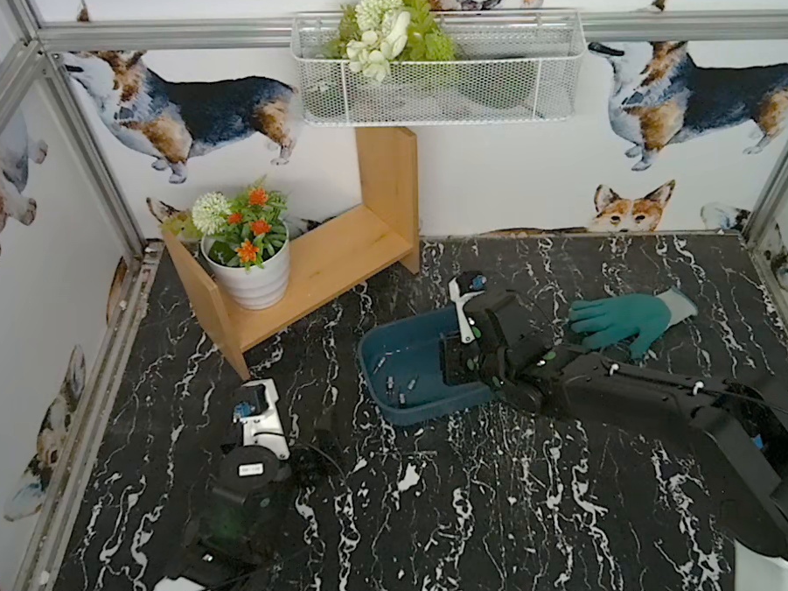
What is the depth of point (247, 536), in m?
0.639
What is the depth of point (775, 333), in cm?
110.4
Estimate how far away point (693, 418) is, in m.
0.531
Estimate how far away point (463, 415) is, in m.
1.002
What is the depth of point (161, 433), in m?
0.986
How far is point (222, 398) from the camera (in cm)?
102.6
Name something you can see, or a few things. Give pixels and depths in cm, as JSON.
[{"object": "white pot orange flowers", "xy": [246, 244], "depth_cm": 94.4}, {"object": "wooden shelf stand", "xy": [352, 244], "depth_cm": 114.5}]
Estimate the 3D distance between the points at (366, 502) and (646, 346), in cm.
52.1
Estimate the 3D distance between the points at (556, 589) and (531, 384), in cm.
31.7
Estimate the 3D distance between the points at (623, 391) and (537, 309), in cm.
52.5
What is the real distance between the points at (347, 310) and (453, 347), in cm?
32.9
